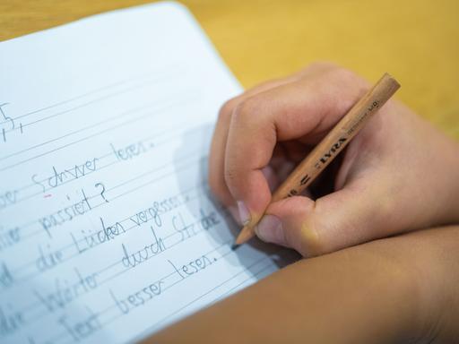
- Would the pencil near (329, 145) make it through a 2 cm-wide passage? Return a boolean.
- True
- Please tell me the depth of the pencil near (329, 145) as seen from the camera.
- 23.3 cm.
